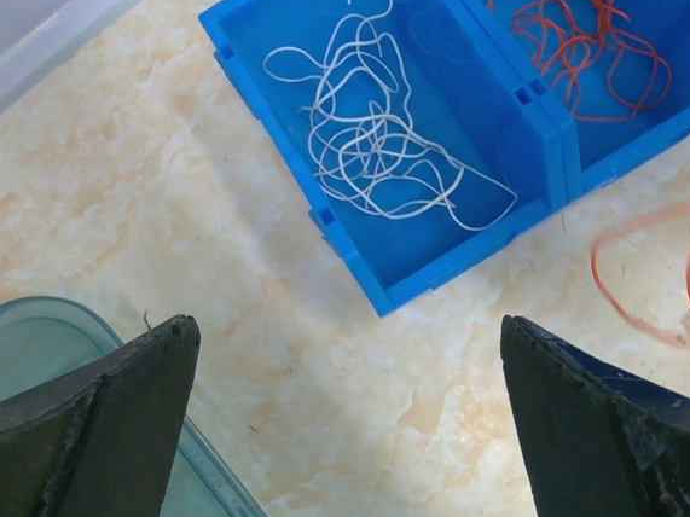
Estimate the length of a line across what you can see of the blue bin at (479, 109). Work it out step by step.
Real size ≈ 15.0 cm
Edge pixels: (290, 168), (493, 43)
Size in pixels = sqrt((493 - 290)^2 + (168 - 43)^2) = 238 px
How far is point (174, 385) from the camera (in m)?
0.13
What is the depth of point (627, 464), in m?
0.08
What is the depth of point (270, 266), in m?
0.44
